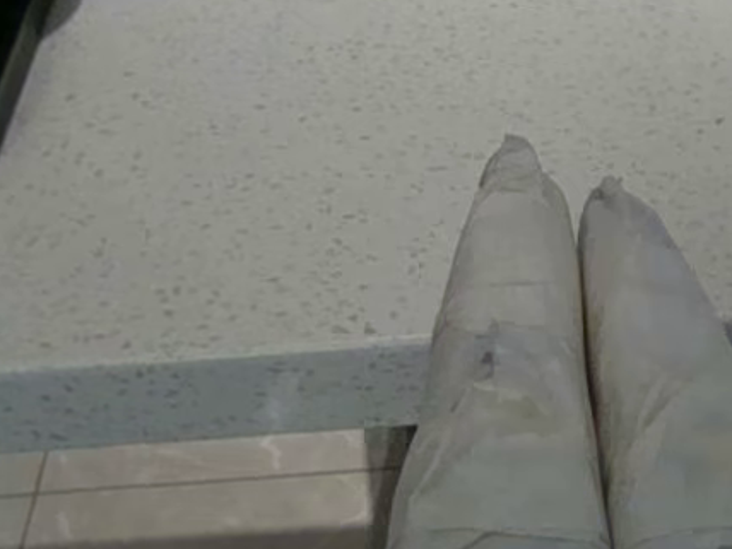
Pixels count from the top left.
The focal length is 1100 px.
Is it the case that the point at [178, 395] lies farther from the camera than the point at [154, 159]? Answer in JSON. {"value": false}
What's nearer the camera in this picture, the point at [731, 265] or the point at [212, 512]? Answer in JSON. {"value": "point at [731, 265]"}
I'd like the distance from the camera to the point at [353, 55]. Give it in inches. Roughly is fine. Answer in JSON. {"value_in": 17}
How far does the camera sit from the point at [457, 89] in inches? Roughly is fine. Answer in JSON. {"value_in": 16}
